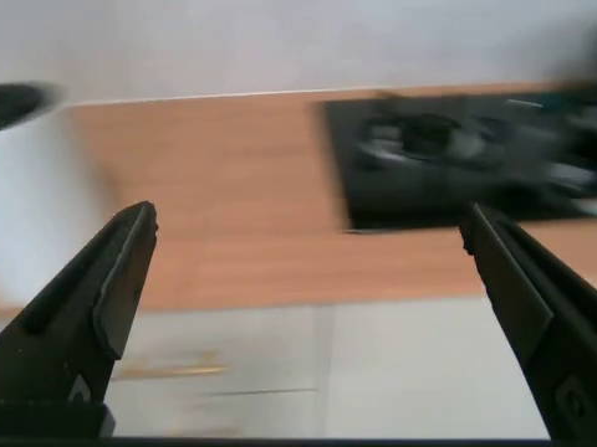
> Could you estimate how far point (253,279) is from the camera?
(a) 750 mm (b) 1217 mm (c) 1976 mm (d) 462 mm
(d) 462 mm
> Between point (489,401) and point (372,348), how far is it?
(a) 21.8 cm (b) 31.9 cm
(b) 31.9 cm
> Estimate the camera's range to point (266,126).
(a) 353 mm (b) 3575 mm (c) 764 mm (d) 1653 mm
(c) 764 mm
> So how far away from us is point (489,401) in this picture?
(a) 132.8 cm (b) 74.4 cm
(b) 74.4 cm
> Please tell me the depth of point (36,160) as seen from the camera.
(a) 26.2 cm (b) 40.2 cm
(b) 40.2 cm
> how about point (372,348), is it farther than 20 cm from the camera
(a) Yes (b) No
(a) Yes
